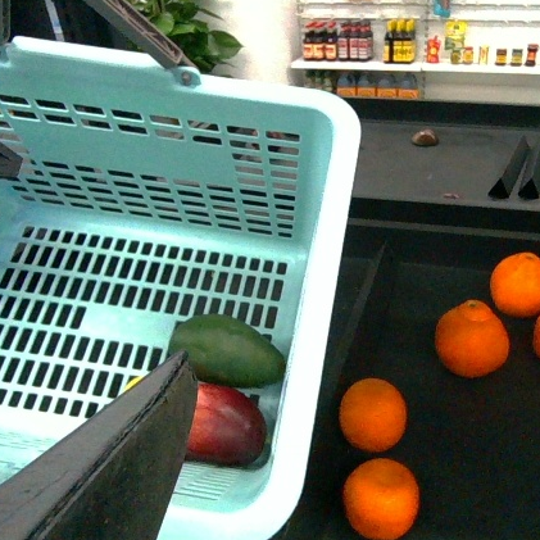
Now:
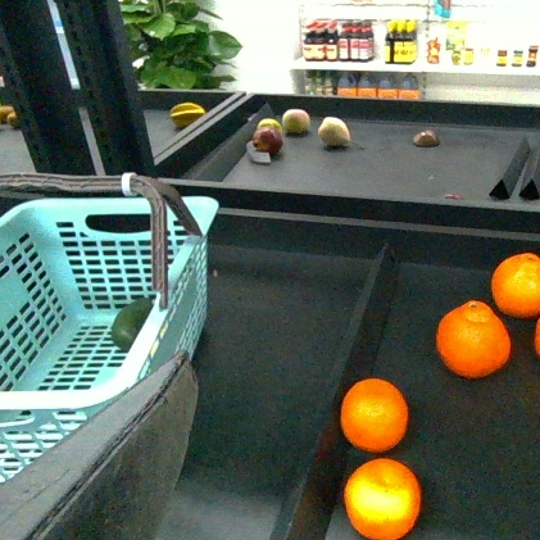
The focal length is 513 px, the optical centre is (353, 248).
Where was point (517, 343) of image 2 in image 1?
[516, 342]
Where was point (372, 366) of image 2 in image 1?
[371, 365]
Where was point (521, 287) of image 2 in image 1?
[520, 286]
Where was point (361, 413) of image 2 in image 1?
[359, 413]
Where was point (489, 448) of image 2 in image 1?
[487, 447]
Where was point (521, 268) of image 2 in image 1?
[520, 267]
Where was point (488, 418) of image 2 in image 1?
[486, 418]
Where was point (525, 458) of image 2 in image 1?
[523, 458]
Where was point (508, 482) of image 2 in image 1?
[507, 482]
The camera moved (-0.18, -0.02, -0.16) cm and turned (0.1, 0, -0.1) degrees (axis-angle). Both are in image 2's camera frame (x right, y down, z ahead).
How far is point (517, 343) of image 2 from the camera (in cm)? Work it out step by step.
In image 1: (516, 342)
Lens distortion: small
Corrected for the turn = (516, 342) rotated by (-0.1, 0, 0.1) degrees = (516, 343)
Disparity in x = 516 - 517 = -1 px, too small to triangulate
Estimated depth ≈ 72.6 cm
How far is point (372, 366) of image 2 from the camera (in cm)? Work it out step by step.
In image 1: (371, 365)
Lens distortion: small
Corrected for the turn = (371, 365) rotated by (-0.1, 0, 0.1) degrees = (371, 366)
Disparity in x = 371 - 372 = -1 px, too small to triangulate
Estimated depth ≈ 69.2 cm
